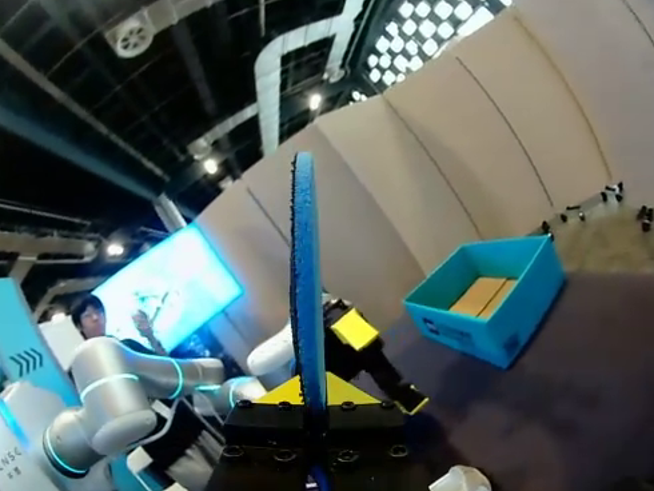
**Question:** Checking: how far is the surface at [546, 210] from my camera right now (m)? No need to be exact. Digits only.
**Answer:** 2.0

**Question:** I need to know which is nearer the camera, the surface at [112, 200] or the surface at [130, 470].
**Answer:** surface at [130, 470]

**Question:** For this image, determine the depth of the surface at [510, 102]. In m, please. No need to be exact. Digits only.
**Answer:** 1.8

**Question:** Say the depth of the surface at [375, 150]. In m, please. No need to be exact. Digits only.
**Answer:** 2.0

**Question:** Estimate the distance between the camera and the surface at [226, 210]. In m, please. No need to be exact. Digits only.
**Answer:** 2.0

